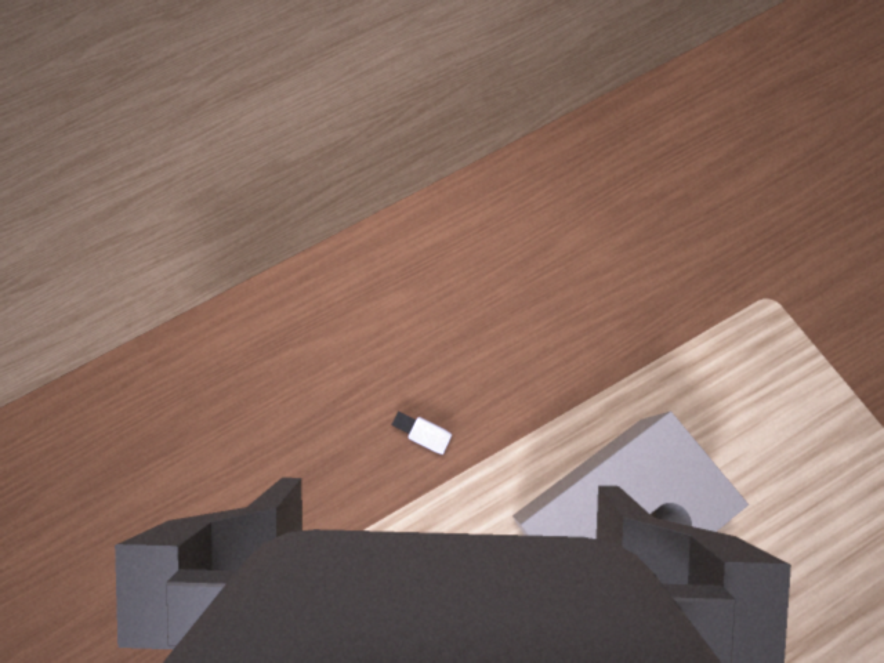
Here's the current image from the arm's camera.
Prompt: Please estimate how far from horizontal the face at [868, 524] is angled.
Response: 0°

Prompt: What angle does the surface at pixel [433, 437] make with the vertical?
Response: 90°

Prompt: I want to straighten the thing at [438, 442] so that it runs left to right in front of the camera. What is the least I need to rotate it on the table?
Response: 26°

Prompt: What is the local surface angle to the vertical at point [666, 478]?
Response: 90°

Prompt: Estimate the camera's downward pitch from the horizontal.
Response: 73°

